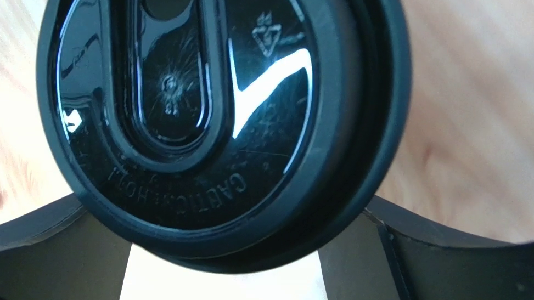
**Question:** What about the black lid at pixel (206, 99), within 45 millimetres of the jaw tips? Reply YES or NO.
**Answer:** NO

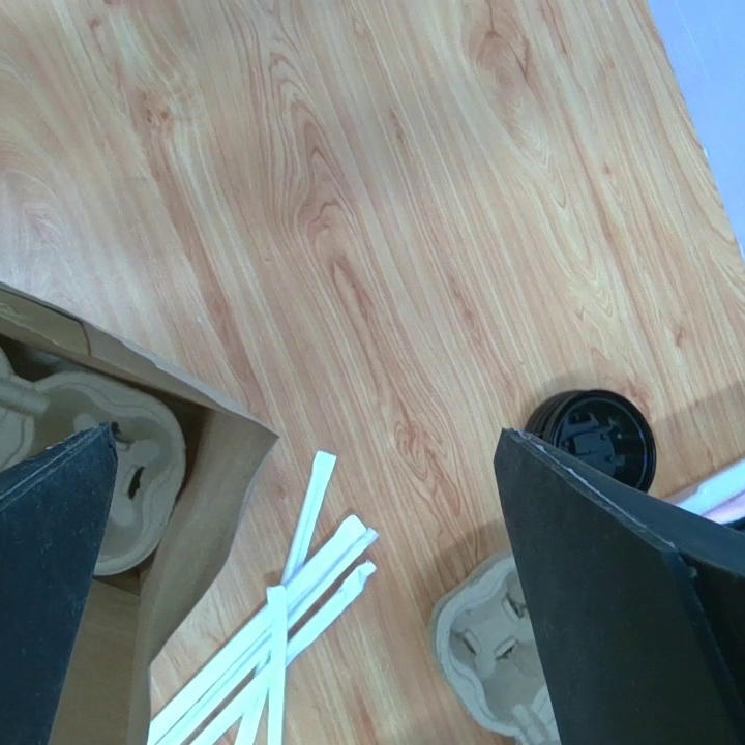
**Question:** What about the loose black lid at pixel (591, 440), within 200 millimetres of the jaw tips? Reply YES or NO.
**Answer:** NO

